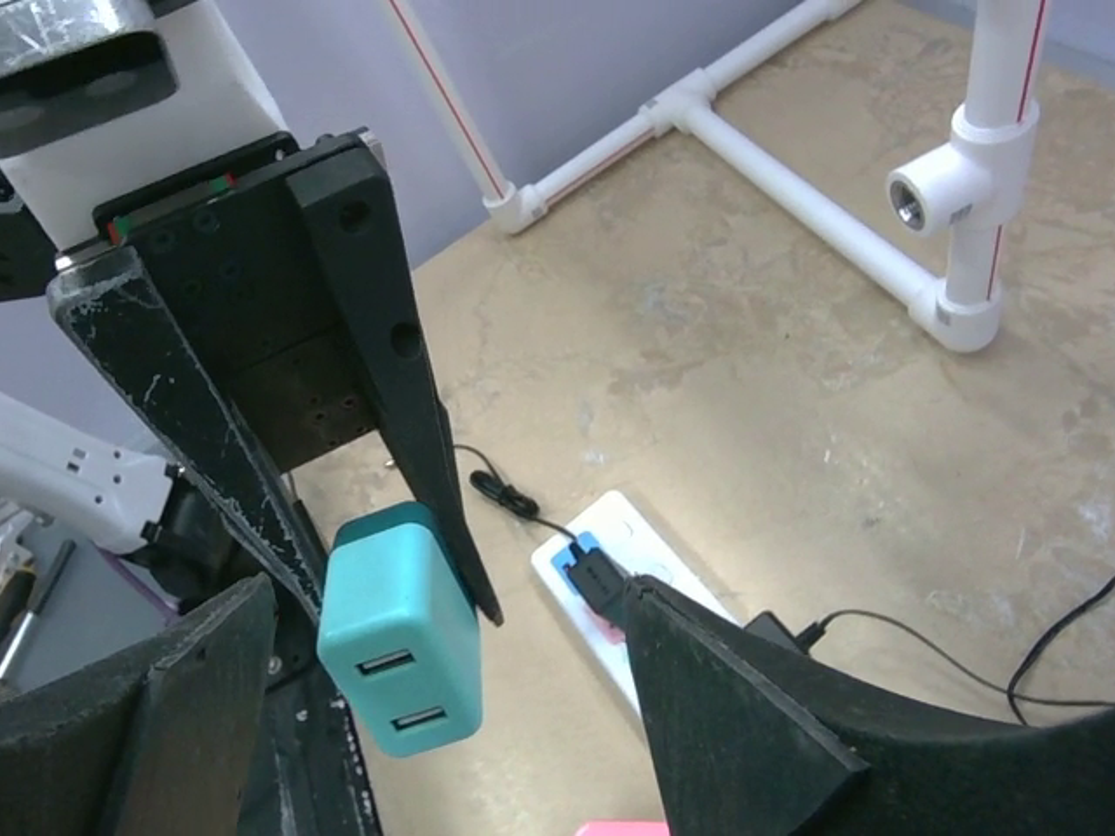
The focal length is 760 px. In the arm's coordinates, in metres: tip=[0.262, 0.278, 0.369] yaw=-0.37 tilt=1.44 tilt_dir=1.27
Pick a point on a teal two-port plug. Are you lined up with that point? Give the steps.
Teal two-port plug: pixel (398, 631)
Going straight down, the gripper lands at: (741, 813)
Gap right in the picture ≈ -0.016 m
Gap up in the picture ≈ -0.008 m (measured parallel to the ground, though from here the point appears above the landing spot)
Picture right, in the arm's axes = (cos(yaw), sin(yaw)) = (cos(-0.37), sin(-0.37)) = (0.932, -0.362)
Picture up, in the arm's axes = (-sin(yaw), cos(yaw)) = (0.362, 0.932)
Move = gap right × picture right + gap up × picture up = -0.016 × (0.932, -0.362) + (-0.008) × (0.362, 0.932) = (-0.018, -0.002) m
Goal = tip + move = (0.262, 0.278) + (-0.018, -0.002) = (0.244, 0.276) m
Distance to move = √((-0.018)² + (-0.002)²) = 0.018 m
Lined up (within 0.02 m)? 0.018 < 0.02, so yes
